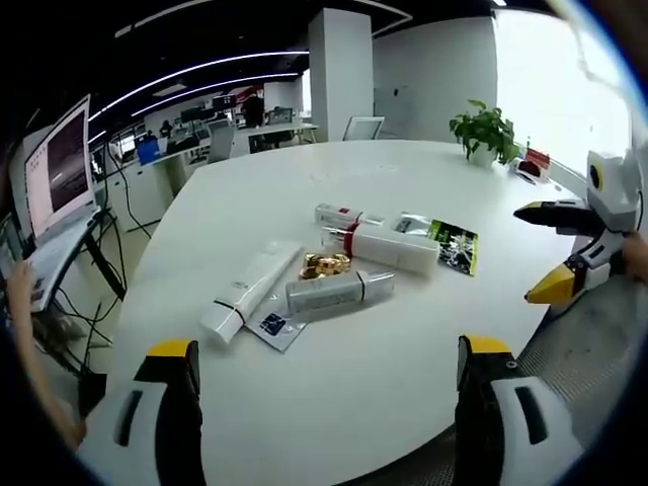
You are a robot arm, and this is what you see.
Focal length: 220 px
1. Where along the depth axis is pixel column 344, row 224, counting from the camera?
354 millimeters from the camera.
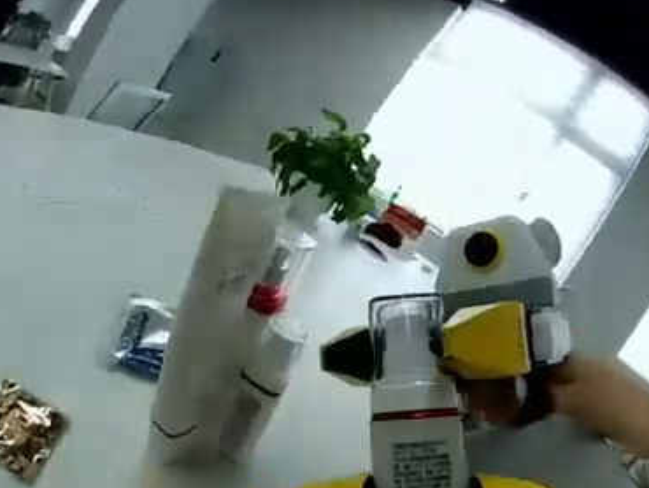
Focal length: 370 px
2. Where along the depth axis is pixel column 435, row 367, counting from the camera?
101 millimeters from the camera.
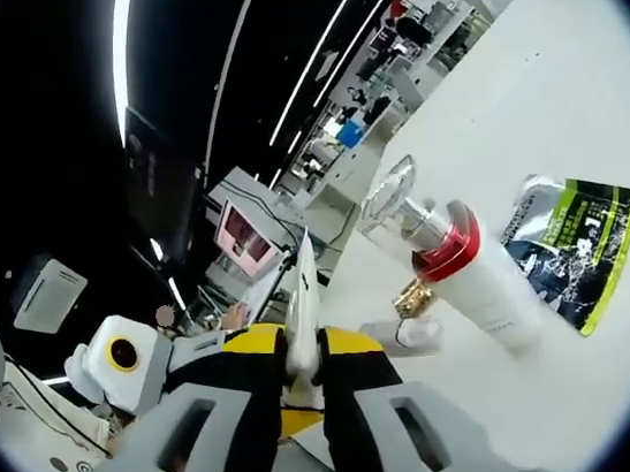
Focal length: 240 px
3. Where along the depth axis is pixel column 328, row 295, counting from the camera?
600 millimeters from the camera.
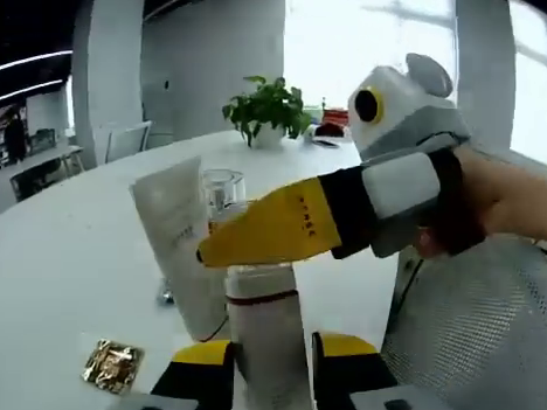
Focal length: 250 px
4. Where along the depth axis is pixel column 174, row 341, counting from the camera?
222 millimeters from the camera.
